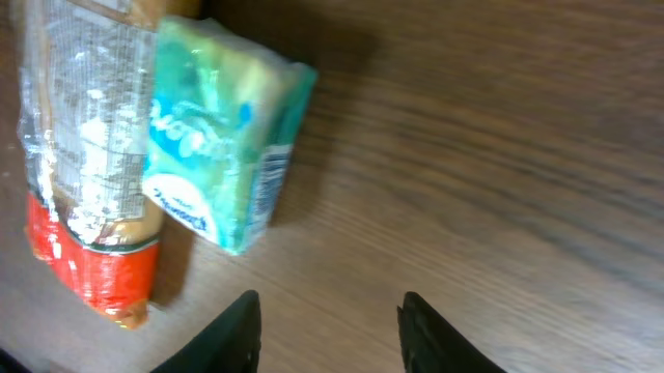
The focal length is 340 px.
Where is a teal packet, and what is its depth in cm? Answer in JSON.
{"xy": [231, 91], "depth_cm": 10.9}
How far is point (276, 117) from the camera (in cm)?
11.1
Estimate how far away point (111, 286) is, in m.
0.167
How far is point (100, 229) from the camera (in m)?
0.150
